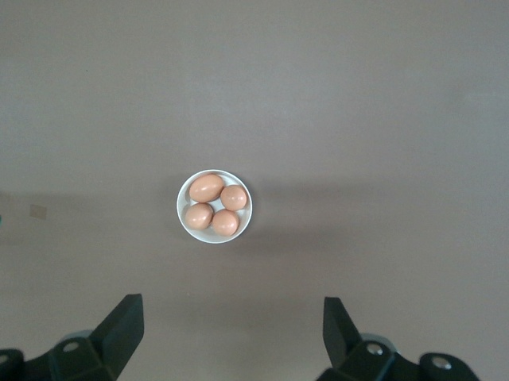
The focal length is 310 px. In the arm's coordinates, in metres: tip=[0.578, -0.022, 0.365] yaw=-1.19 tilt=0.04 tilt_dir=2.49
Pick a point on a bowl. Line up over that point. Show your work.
Bowl: pixel (207, 236)
Spot straight below the gripper: (255, 197)
Gap right in the image ≈ -0.076 m
Gap up in the image ≈ -0.057 m
Image right, in the arm's axes = (cos(yaw), sin(yaw)) = (cos(-1.19), sin(-1.19)) = (0.372, -0.928)
Image up, in the arm's axes = (-sin(yaw), cos(yaw)) = (0.928, 0.372)
Move = gap right * image right + gap up * image up = -0.076 * (0.372, -0.928) + (-0.057) * (0.928, 0.372) = (-0.081, 0.049) m
New position = tip + move = (0.578, -0.022) + (-0.081, 0.049) = (0.497, 0.027) m
Length of the move = sqrt((-0.081)^2 + 0.049^2) = 0.095 m
Lined up to begin with (within 0.02 m)? 0.095 >= 0.02, so no
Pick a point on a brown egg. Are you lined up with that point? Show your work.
Brown egg: pixel (225, 221)
Spot straight below the gripper: (255, 197)
Gap right in the image ≈ -0.046 m
Gap up in the image ≈ -0.031 m
Image right, in the arm's axes = (cos(yaw), sin(yaw)) = (cos(-1.19), sin(-1.19)) = (0.372, -0.928)
Image up, in the arm's axes = (-sin(yaw), cos(yaw)) = (0.928, 0.372)
Move = gap right * image right + gap up * image up = -0.046 * (0.372, -0.928) + (-0.031) * (0.928, 0.372) = (-0.046, 0.031) m
New position = tip + move = (0.578, -0.022) + (-0.046, 0.031) = (0.532, 0.009) m
Length of the move = sqrt((-0.046)^2 + 0.031^2) = 0.055 m
Lined up (within 0.02 m)? 0.055 >= 0.02, so no
